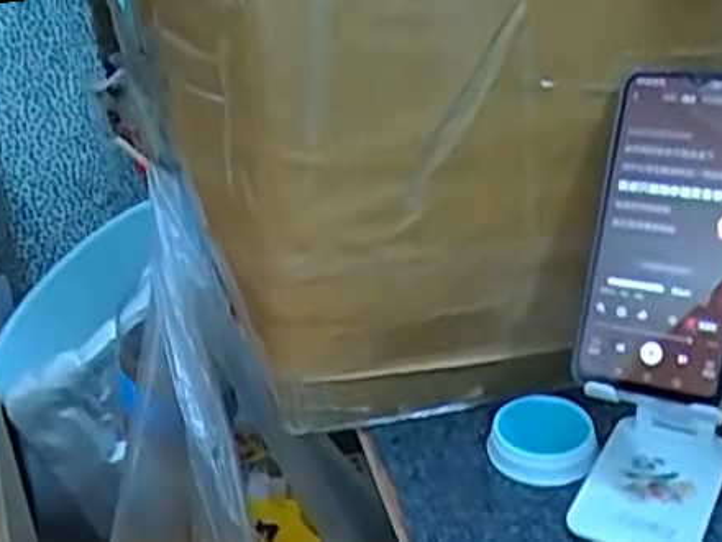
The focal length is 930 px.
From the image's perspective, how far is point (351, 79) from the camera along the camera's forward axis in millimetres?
479

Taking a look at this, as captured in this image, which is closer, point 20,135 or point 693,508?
point 693,508

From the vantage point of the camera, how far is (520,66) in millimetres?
456

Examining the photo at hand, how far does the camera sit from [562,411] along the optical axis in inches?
20.77

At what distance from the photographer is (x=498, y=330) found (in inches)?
21.08

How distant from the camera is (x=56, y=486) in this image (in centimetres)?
118.5

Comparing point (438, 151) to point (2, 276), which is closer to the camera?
point (438, 151)

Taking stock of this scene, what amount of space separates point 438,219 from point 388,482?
0.150 m

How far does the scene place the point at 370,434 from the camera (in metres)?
0.560

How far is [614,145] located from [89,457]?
33.43 inches

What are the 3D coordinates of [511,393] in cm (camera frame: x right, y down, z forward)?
(9.1, 7.4, 56.0)

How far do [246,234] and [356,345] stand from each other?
0.300ft

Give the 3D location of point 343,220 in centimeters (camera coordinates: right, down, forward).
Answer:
(-1.0, -2.8, 51.5)

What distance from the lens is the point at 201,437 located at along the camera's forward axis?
65.1cm

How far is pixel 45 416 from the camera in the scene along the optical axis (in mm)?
1118

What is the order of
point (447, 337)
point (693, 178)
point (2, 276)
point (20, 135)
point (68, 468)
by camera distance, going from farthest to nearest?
point (2, 276), point (20, 135), point (68, 468), point (447, 337), point (693, 178)

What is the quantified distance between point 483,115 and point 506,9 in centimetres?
5.4

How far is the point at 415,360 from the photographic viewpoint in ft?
1.771

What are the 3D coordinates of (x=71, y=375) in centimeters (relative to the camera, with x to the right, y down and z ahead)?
(-34.3, 12.3, 110.3)

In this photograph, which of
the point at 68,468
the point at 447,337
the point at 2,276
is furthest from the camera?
the point at 2,276

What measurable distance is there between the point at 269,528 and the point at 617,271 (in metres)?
0.471

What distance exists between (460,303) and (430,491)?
10.6 centimetres

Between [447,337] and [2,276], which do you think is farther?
[2,276]
